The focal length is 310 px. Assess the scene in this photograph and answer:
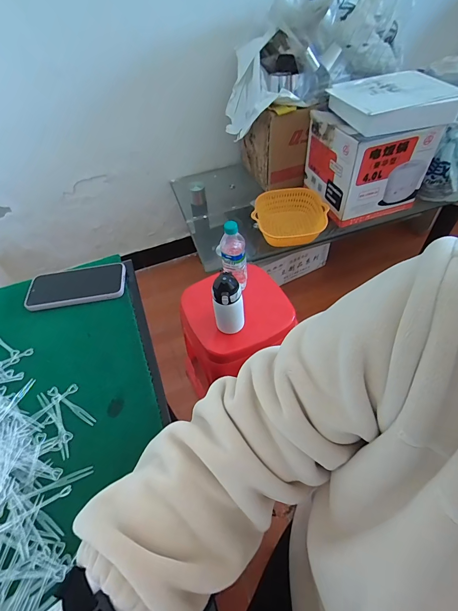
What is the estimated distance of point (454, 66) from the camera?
973mm

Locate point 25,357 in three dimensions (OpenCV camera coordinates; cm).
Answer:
(-29.5, 7.5, 44.8)

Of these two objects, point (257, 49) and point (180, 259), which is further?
point (180, 259)

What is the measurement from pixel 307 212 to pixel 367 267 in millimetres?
556

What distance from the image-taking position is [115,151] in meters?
1.244

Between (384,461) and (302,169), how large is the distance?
1.150 meters

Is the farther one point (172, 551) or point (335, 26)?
point (335, 26)

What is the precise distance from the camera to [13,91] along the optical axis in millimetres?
1048

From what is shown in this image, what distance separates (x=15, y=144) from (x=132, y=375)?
115.8 cm

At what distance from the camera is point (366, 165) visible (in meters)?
0.908

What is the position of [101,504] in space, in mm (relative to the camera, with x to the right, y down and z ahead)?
(-113, 176, 273)

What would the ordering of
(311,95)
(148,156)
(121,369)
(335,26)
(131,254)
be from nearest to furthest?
(121,369) < (335,26) < (311,95) < (148,156) < (131,254)

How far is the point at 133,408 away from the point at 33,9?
1291mm

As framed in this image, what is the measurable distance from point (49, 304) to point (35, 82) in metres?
1.008

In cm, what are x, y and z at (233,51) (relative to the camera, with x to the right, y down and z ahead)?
(1.4, -85.3, 103.7)

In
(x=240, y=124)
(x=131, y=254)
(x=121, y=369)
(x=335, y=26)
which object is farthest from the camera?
(x=131, y=254)

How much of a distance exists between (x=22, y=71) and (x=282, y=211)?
0.984m

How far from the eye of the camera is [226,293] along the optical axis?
70.0 centimetres

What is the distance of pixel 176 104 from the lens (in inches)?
46.06

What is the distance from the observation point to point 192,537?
251mm

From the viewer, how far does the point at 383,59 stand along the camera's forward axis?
38.97 inches

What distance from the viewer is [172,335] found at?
4.381 ft

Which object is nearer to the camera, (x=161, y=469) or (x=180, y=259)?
(x=161, y=469)
